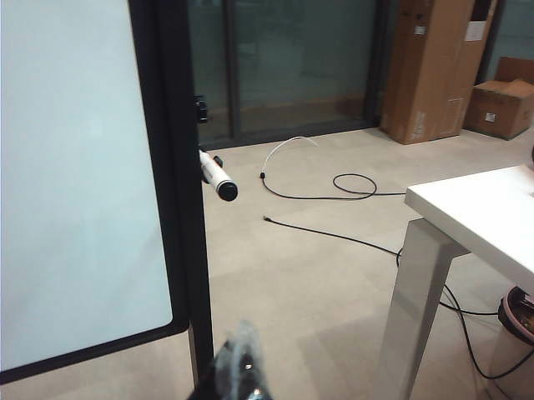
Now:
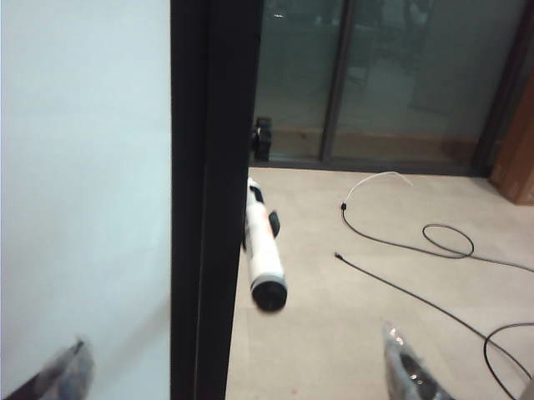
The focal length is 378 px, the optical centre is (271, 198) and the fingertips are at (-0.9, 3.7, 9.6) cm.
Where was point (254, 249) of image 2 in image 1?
[211, 173]
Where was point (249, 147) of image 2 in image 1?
[198, 111]
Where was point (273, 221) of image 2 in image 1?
[217, 160]
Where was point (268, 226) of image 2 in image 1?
[215, 163]
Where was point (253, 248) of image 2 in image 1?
[211, 173]
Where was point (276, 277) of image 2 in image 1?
[230, 180]
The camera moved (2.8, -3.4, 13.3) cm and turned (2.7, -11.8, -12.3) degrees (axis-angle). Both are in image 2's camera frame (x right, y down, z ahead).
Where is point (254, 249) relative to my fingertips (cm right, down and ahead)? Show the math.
In image 1: (211, 173)
Lens distortion: small
With the camera's turn undone = (211, 173) rotated by (-2.7, 11.8, 12.3) degrees = (294, 187)
Parallax in y = 187 - 249 = -62 px
Pixels from centre = 187 - 198 = -11 px
Depth = (focal length · move down - pixels from centre · move ahead) / parallax = (378 · (-3.4) - (-11) · 13.3) / (-62) = (-1285.2 - (-146.3)) / (-62) = -1138.9 / (-62) = 18.4 cm
Right of the camera = (x - centre x) · depth / focal length = (254 - 271) · 18.4 / 378 = -0.8 cm
Down from the camera = (y - centre y) · depth / focal length = (249 - 198) · 18.4 / 378 = 2.5 cm
From the fingertips = (right, down, depth) - fingertips = (-0.8, 2.5, 18.4) - (-0.9, 3.7, 9.6) = (0.1, -1.2, 8.8) cm
Is that point where the fingertips would close? no
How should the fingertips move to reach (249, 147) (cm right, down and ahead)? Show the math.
In image 1: (198, 111)
Lens distortion: small
With the camera's turn undone = (198, 111) rotated by (-2.7, 11.8, 12.3) degrees = (294, 126)
Parallax in x = 294 - 249 = 45 px
Pixels from centre = 294 - 271 = 23 px
Depth = (focal length · move right - pixels from centre · move ahead) / parallax = (378 · 2.8 - 23 · 13.3) / 45 = (1058.4 - 305.9) / 45 = 752.5 / 45 = 16.7 cm
Right of the camera = (x - centre x) · depth / focal length = (249 - 271) · 16.7 / 378 = -1.0 cm
Down from the camera = (y - centre y) · depth / focal length = (147 - 198) · 16.7 / 378 = -2.3 cm
From the fingertips = (right, down, depth) - fingertips = (-1.0, -2.3, 16.7) - (-0.9, 3.7, 9.6) = (-0.1, -6.0, 7.1) cm
Is that point where the fingertips would close? no
